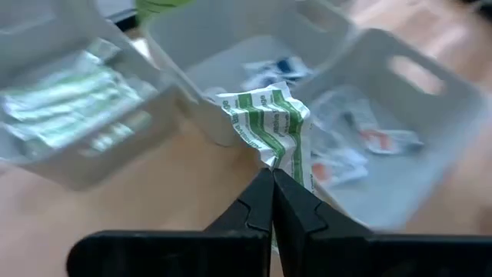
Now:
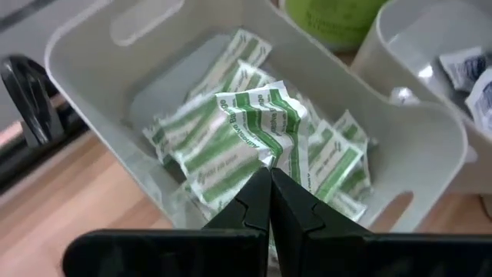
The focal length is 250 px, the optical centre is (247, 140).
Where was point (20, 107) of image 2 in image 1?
out of view
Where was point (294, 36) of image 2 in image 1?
[119, 38]
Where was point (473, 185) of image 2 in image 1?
[212, 124]
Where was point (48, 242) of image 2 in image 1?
out of view
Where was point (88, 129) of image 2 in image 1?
out of view
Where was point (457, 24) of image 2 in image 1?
[263, 50]
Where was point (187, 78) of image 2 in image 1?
[58, 68]
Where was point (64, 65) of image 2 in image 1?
out of view
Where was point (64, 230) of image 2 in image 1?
out of view
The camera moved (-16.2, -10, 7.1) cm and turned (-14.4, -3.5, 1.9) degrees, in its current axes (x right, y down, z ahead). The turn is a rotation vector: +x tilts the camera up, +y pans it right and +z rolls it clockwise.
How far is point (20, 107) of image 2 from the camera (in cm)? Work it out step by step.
Same point in image 1: out of view, so can't triangulate
Estimated depth: about 16.9 cm
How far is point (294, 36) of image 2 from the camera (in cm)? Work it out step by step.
Same point in image 1: (119, 38)
Lens distortion: small
Corrected for the turn = (119, 38) rotated by (14.4, 3.5, -1.9) degrees = (116, -36)
Disparity in x = 116 - 294 = -178 px
Pixels from centre = 116 - 247 = -131 px
Depth = (focal length * move right - pixels from centre * move ahead) / disparity = (250 * (-16.2) - (-131) * 7.1) / (-178) = (-4050 - (-930.1)) / (-178) = -3119.9 / (-178) = 17.5 cm
